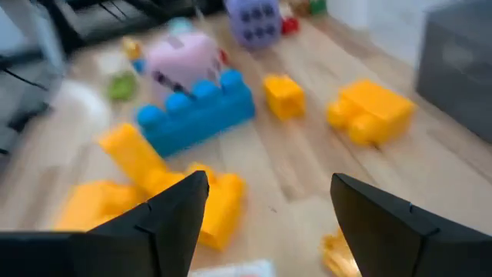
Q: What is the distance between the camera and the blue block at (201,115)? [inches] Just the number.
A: 10.7
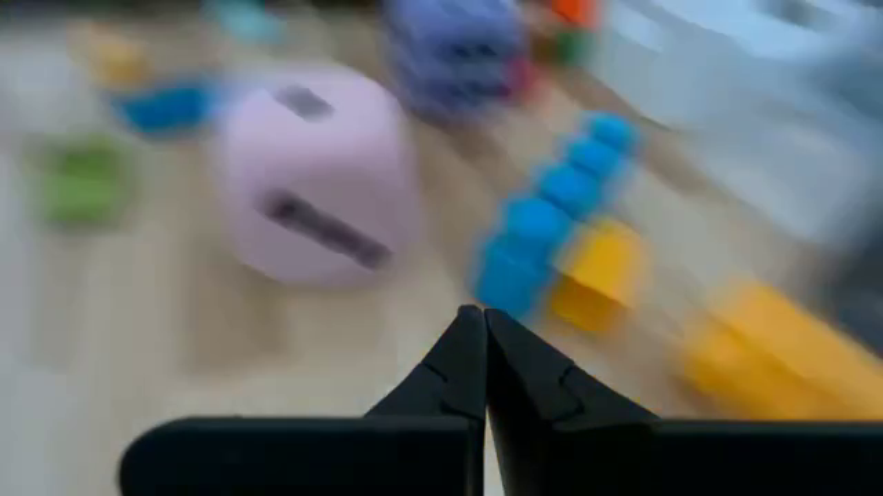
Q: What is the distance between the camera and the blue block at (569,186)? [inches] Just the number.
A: 8.4
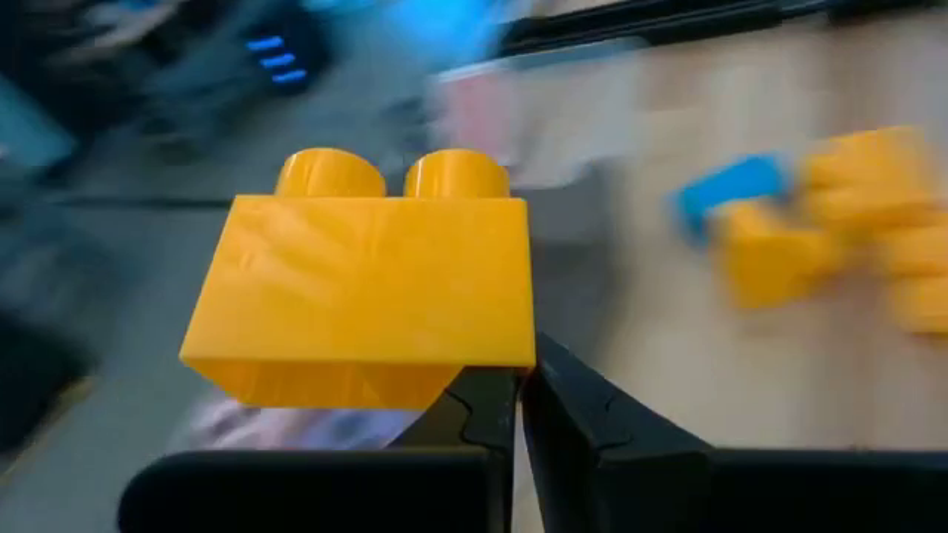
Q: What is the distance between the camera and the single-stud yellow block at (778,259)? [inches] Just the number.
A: 9.8
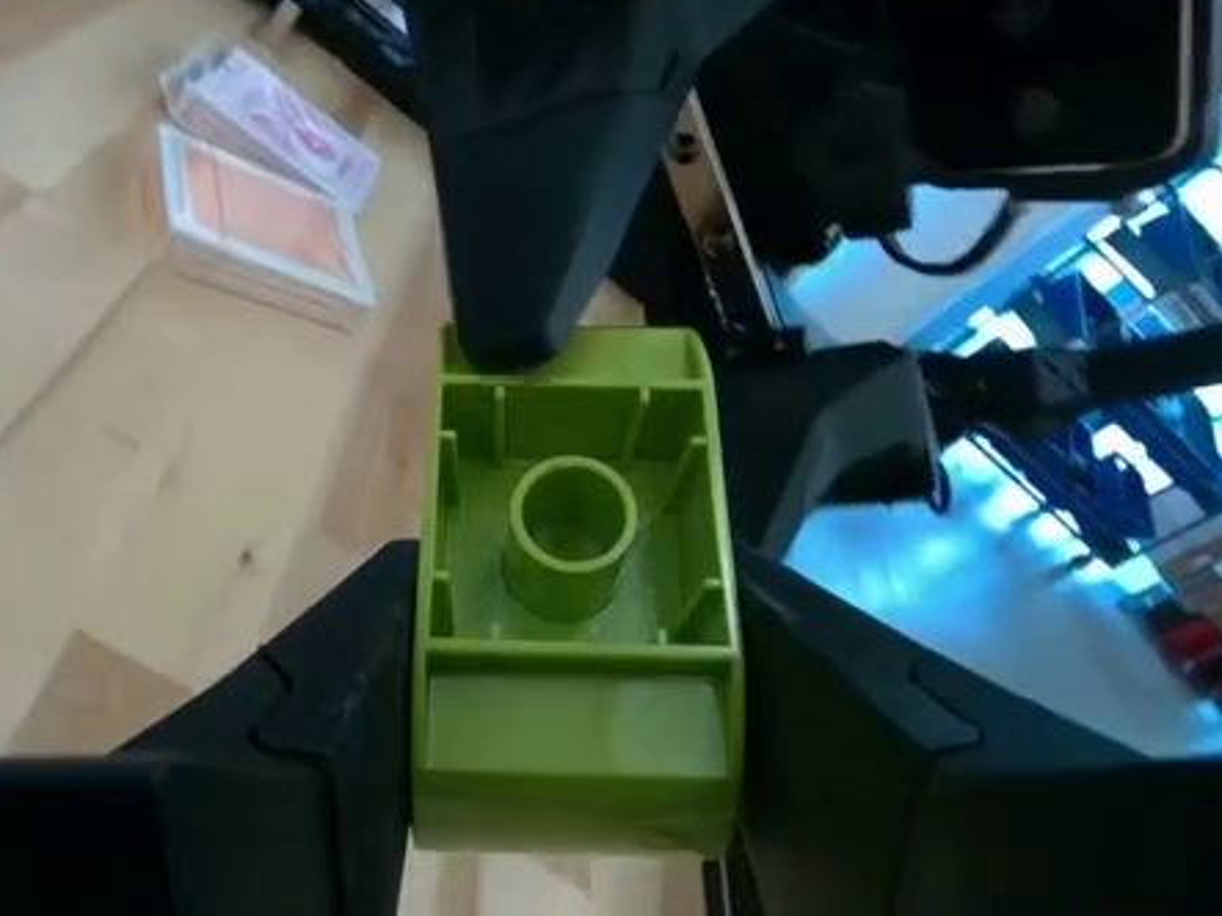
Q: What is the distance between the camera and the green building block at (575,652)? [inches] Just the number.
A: 3.4
